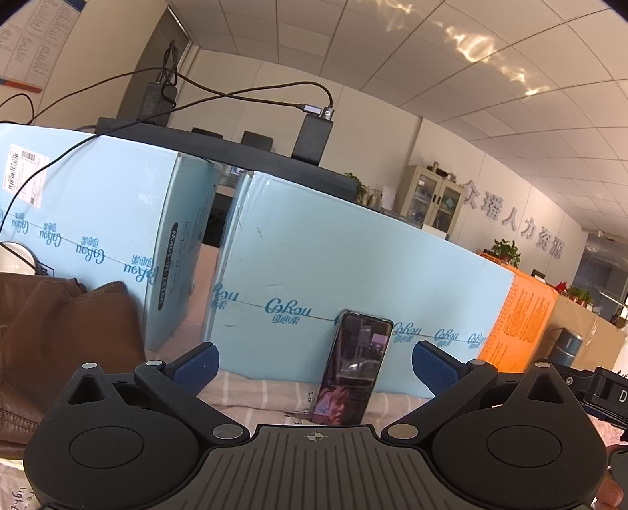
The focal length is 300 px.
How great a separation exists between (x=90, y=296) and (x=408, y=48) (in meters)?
3.046

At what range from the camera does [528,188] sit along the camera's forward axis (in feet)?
13.537

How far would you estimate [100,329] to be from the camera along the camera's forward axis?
0.784ft

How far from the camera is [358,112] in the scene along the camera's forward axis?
3.842 m

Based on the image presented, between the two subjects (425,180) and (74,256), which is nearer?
(74,256)

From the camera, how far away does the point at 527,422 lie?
0.167ft

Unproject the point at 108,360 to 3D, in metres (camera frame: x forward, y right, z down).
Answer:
(0.217, -0.192, 0.095)

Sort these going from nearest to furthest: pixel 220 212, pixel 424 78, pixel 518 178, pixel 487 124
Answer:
pixel 220 212 → pixel 424 78 → pixel 487 124 → pixel 518 178

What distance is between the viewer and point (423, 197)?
12.381ft

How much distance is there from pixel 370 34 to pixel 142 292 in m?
2.971

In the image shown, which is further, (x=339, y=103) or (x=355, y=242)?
(x=339, y=103)

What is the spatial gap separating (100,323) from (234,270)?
0.160 metres

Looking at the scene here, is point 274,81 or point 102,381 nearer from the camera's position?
point 102,381

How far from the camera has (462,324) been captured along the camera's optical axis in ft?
1.439

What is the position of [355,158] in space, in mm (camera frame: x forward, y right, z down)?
(3963, 576, -1341)

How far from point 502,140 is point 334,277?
13.688 ft

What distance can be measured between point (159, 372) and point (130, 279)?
0.920 ft

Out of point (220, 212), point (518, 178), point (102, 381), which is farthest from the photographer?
point (518, 178)

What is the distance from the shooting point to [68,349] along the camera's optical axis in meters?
0.197

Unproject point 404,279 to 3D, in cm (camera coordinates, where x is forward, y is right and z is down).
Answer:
(37.7, 11.8, 3.2)

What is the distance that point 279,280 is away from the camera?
332 mm

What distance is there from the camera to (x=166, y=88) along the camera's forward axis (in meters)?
0.354

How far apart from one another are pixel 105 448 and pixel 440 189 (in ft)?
13.820
